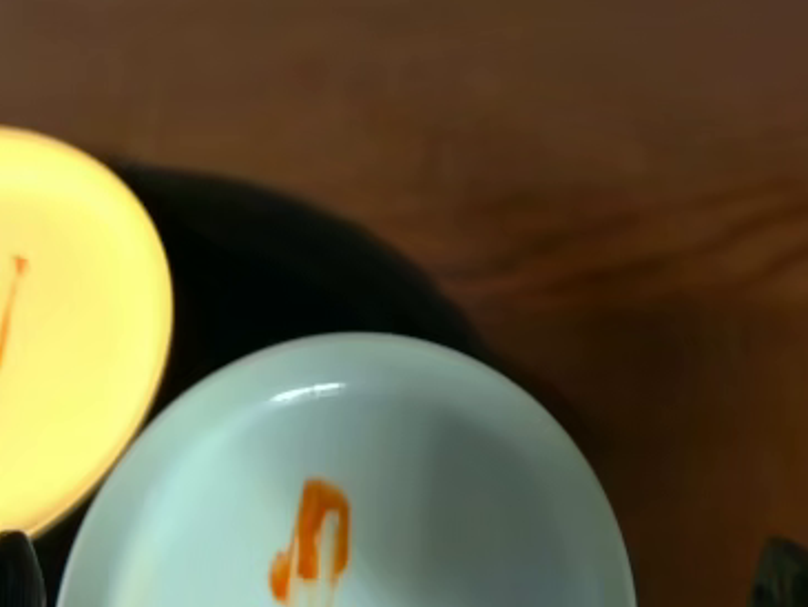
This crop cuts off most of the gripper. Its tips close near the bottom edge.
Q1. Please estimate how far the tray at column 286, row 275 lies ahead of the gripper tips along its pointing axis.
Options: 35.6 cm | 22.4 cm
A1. 22.4 cm

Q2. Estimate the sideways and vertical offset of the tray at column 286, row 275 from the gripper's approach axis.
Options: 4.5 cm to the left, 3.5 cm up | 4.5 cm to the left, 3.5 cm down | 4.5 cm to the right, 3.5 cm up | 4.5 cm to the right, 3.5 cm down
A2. 4.5 cm to the left, 3.5 cm down

